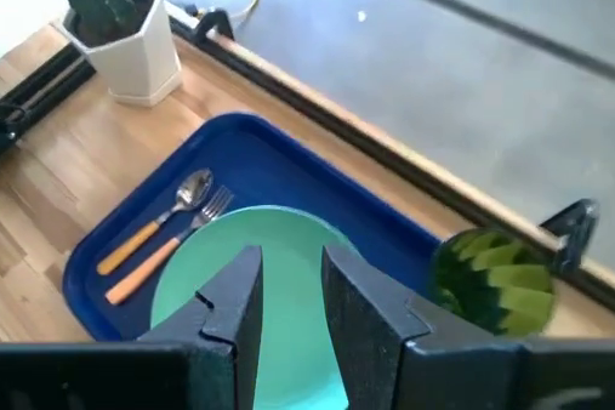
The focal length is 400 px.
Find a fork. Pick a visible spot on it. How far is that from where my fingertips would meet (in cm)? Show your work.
Where the fingertips would meet: at (296, 260), depth ~ 10.9 cm
Fork: at (123, 289), depth ~ 49.1 cm
Ahead = object depth - fingertip depth = 49.1 - 10.9 = 38.2 cm
Right of the fingertips ~ -17.9 cm
Down from the fingertips ~ 10.2 cm
Total distance = sqrt(ahead**2 + right**2 + down**2) = sqrt(38.2**2 + (-17.9)**2 + 10.2**2) = 43.4 cm
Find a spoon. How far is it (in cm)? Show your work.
Position in the image: (195, 186)
Edge pixels: (108, 273), (212, 172)
Apparent size = sqrt((212 - 108)**2 + (273 - 172)**2) = 145 px
Physical size ~ 19.0 cm
Depth = focal length * physical size / apparent size = 400 * 19.0 / 145 = 52.4 cm
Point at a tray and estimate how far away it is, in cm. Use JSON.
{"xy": [273, 174], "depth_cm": 54.5}
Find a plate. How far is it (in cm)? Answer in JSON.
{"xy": [297, 374], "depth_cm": 43.1}
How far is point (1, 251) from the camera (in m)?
0.552
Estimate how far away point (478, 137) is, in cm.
148.0
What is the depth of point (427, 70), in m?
1.642
